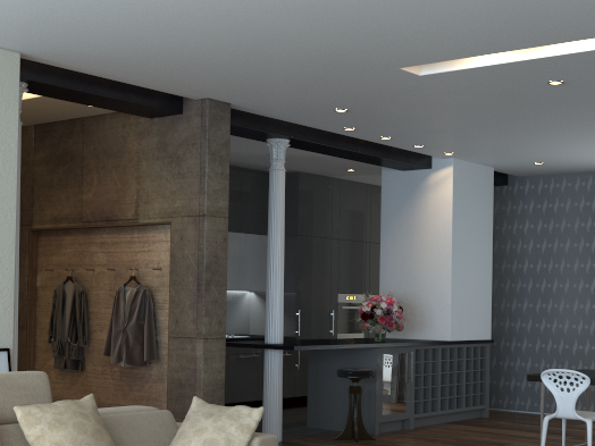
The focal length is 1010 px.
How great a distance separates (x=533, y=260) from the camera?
41.3 feet

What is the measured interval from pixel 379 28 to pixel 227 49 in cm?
113

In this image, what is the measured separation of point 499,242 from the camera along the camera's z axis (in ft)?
42.4

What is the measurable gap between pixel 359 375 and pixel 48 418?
4914 millimetres

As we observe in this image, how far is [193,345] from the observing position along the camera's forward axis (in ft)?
27.2

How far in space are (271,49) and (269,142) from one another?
3.01 metres

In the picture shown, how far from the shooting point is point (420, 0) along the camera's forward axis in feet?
18.3

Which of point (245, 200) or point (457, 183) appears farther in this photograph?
point (245, 200)

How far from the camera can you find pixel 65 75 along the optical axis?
766 cm

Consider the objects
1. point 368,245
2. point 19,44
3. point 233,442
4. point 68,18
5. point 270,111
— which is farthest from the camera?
point 368,245

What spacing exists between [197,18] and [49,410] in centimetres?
245

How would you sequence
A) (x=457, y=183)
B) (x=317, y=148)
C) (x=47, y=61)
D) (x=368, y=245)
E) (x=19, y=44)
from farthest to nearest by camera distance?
(x=368, y=245)
(x=457, y=183)
(x=317, y=148)
(x=47, y=61)
(x=19, y=44)

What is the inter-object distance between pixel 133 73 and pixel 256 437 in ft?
10.6

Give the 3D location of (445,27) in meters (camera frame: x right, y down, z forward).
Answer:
(0.89, -1.17, 6.10)

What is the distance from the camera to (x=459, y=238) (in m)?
11.4

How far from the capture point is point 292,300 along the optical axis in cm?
1269

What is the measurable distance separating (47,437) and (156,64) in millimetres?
3153

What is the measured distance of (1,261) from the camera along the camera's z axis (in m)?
6.83

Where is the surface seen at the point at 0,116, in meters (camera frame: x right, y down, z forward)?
(-1.98, -0.71, 6.88)

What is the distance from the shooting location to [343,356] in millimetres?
10427

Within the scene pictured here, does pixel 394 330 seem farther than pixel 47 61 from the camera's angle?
Yes

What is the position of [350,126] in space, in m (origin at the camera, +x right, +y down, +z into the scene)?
(0.50, -0.90, 9.52)

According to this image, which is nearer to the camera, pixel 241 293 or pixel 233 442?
pixel 233 442
